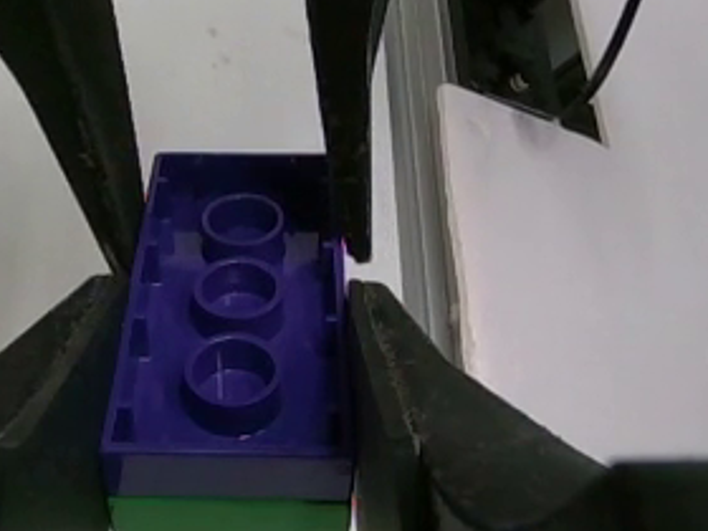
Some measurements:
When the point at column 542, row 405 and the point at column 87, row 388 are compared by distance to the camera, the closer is the point at column 87, row 388.
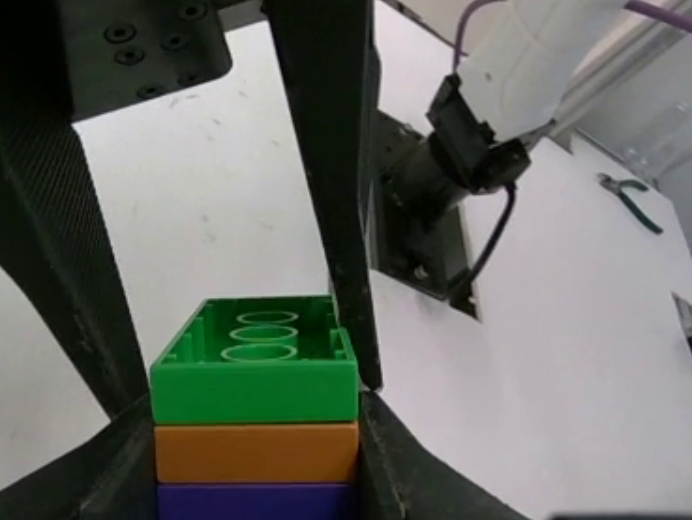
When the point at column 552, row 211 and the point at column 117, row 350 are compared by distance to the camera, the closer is the point at column 117, row 350.
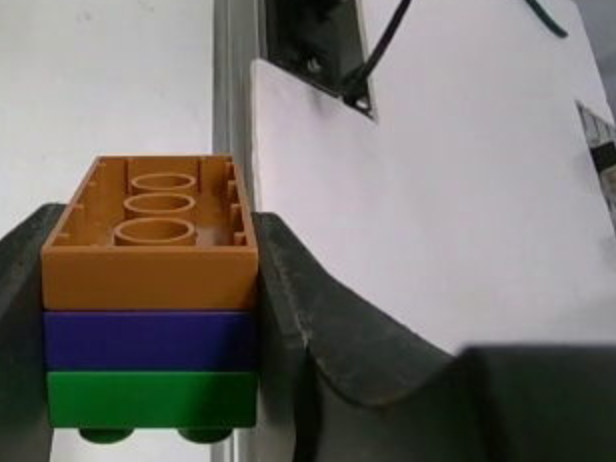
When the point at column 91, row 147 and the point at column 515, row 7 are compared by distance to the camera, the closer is the point at column 91, row 147.
